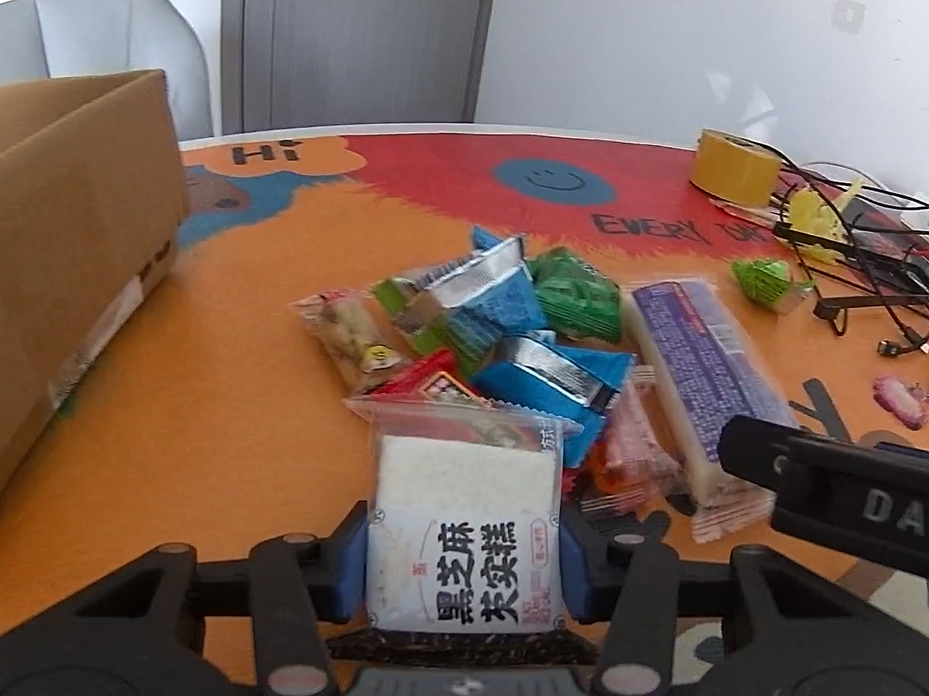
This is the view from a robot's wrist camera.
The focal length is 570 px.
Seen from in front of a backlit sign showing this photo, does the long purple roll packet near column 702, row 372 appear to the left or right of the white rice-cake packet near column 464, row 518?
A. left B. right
B

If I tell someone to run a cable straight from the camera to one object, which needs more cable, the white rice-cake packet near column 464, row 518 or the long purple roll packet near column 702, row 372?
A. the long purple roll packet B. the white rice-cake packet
A

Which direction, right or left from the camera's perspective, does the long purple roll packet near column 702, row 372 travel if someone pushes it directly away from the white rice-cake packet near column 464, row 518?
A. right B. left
A

